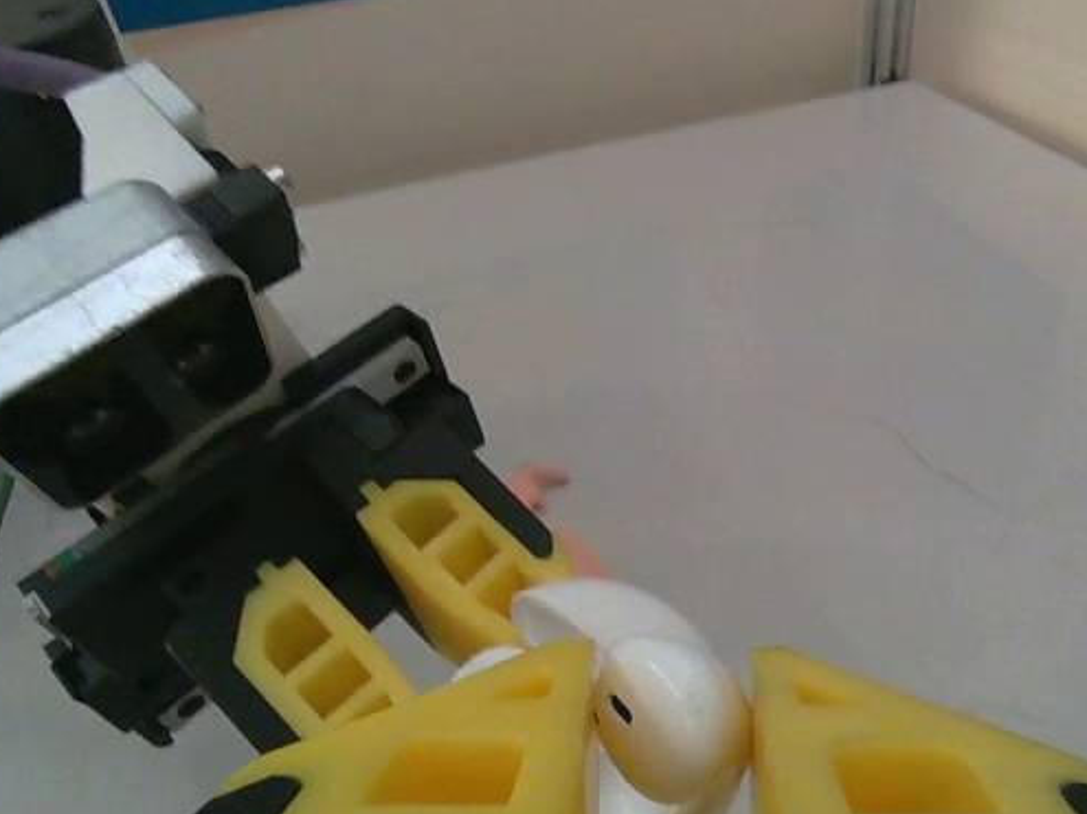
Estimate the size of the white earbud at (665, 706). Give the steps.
Actual span ≈ 1.6 cm
Edges: (624, 642), (713, 782)
Span in the image = √((713 − 624)² + (782 − 642)²) = 166 px
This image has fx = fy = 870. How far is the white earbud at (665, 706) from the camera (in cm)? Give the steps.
Depth = focal length × actual span / span in the image = 870 × 1.6 / 166 = 8.4 cm
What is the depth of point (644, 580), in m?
0.356
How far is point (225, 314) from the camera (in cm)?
13.6
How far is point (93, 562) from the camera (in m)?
0.159
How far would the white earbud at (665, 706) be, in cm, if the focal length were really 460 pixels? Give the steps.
Depth = focal length × actual span / span in the image = 460 × 1.6 / 166 = 4.4 cm
